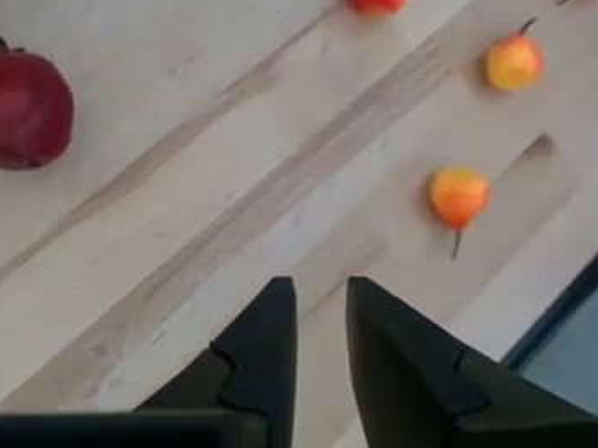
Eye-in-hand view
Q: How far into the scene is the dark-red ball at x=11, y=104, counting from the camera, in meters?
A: 0.206
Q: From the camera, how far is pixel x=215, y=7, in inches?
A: 10.8
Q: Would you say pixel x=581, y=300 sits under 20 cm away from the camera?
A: nope
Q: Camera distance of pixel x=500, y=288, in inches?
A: 14.0
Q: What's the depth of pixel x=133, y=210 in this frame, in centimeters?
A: 26.8
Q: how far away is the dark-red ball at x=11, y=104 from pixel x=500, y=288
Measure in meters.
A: 0.294
